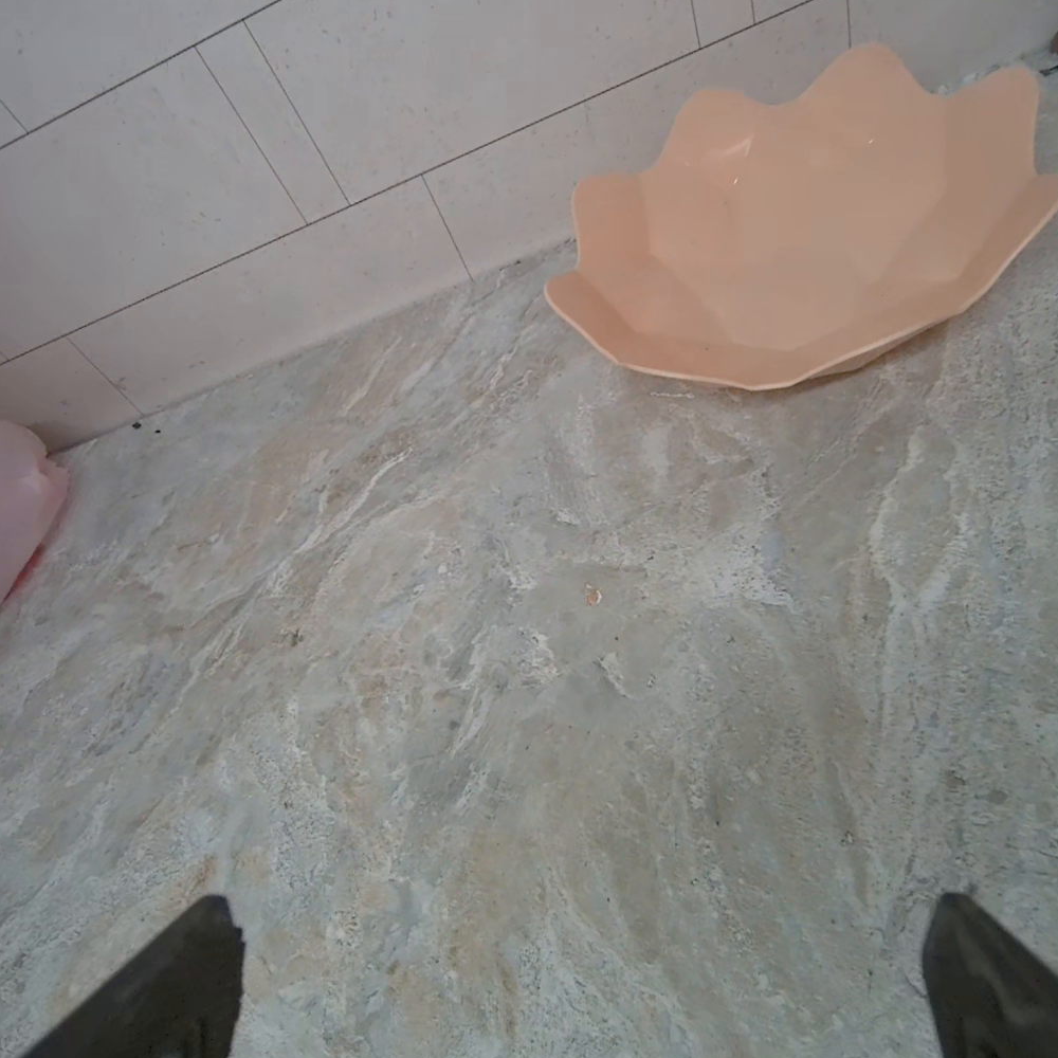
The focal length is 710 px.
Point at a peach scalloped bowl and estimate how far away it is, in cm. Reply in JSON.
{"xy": [823, 221], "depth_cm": 42.4}
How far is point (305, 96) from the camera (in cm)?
48.2
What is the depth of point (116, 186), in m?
0.514
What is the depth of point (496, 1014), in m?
0.258
